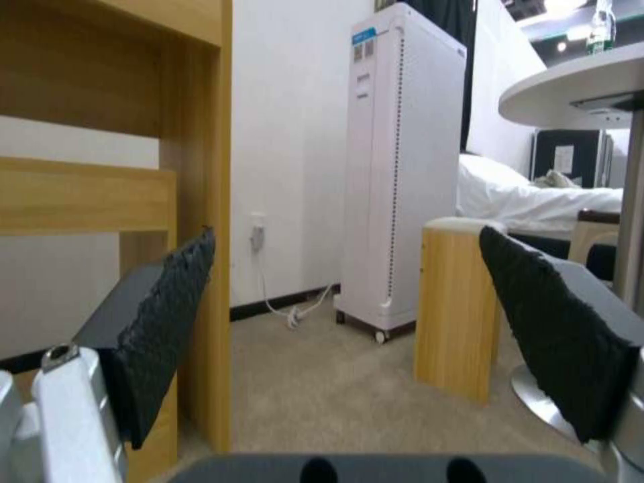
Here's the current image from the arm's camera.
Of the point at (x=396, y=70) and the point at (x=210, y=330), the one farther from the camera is the point at (x=396, y=70).
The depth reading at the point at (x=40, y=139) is 105 centimetres.
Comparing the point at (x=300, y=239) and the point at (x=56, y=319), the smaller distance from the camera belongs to the point at (x=56, y=319).
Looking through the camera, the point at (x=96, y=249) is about 115 centimetres away.
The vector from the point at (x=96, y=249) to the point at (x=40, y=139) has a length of 31 centimetres.
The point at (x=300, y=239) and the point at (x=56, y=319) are 106 centimetres apart.
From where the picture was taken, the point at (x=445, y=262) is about 106 centimetres away.
